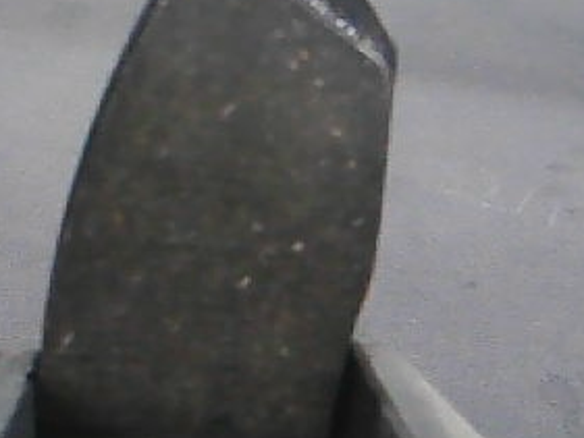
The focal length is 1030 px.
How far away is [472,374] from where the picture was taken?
0.52m

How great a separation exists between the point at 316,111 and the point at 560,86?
70.2cm

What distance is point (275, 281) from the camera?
0.12 m

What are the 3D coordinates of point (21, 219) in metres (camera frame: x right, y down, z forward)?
(-0.155, 0.000, 0.577)

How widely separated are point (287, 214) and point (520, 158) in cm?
59.5

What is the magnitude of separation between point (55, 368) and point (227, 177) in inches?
1.20

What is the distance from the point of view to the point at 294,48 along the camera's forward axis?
11.4 centimetres

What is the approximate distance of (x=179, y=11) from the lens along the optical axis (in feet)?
0.37

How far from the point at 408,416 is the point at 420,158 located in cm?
58.2

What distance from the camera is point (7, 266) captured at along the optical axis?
54.0 cm

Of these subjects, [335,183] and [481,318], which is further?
[481,318]

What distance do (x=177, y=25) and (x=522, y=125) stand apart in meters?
0.64

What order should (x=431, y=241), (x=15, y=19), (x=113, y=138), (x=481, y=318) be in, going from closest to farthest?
1. (x=113, y=138)
2. (x=481, y=318)
3. (x=431, y=241)
4. (x=15, y=19)

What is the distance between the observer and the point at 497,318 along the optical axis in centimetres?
55.1

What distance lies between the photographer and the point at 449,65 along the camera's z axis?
798 mm

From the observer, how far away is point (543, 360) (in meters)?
0.53

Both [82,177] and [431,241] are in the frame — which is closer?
[82,177]

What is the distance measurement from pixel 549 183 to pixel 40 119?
0.33m

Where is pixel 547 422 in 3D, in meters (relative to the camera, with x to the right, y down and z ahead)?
(0.116, 0.093, 0.494)

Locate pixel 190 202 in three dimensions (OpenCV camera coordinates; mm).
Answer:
(-12, -2, 117)

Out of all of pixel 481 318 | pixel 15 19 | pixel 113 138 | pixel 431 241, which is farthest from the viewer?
pixel 15 19

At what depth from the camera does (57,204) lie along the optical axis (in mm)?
592

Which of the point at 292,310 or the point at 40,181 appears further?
the point at 40,181
